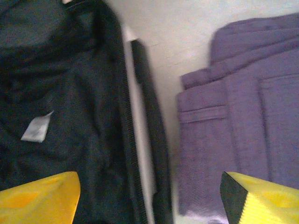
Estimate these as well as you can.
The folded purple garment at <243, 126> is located 138 mm from the end effector's fingertips.
